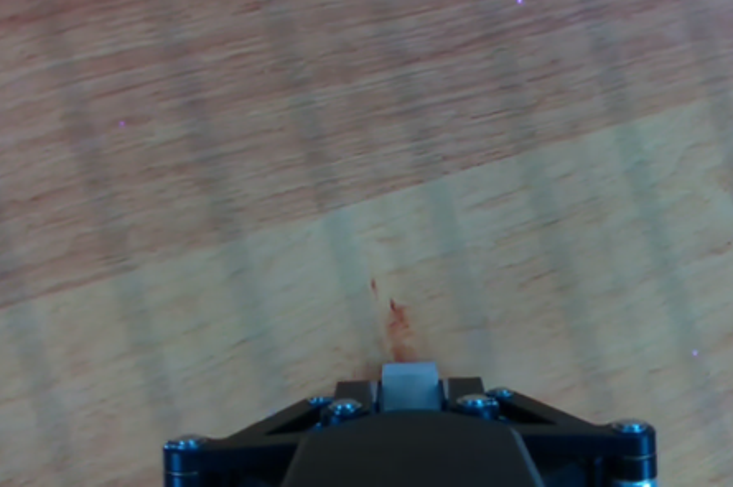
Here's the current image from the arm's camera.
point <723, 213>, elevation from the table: 0.0 centimeters.
